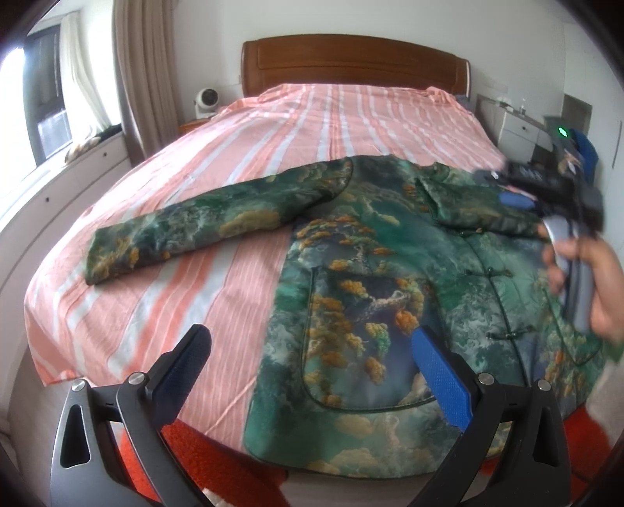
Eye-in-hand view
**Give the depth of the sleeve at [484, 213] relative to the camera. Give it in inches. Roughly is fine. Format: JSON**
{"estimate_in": 13}

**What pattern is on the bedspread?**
pink and white stripes

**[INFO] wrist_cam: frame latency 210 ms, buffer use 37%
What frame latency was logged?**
210 ms

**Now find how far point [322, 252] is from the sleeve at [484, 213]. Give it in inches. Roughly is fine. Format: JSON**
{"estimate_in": 12}

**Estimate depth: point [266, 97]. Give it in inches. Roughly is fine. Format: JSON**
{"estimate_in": 60}

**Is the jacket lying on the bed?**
Yes, it is.

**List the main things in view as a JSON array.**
["bed", "headboard", "bedspread", "green jacket", "curtain", "window", "nightstand", "hand", "handheld gripper device", "gripper jaws"]

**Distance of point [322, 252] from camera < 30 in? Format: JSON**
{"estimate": true}

